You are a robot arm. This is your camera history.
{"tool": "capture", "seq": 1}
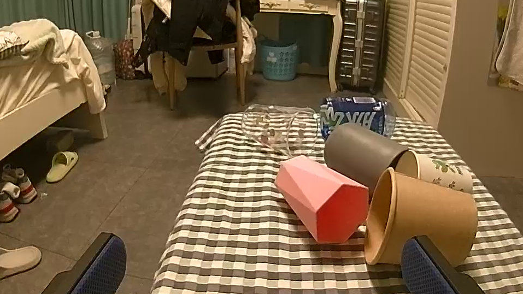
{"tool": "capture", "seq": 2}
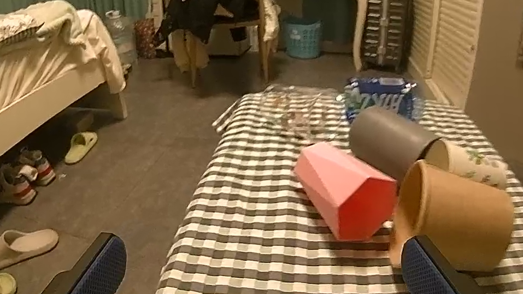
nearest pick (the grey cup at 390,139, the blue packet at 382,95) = The grey cup
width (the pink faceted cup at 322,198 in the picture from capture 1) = 60 millimeters
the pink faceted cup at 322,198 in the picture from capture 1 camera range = 298 millimeters
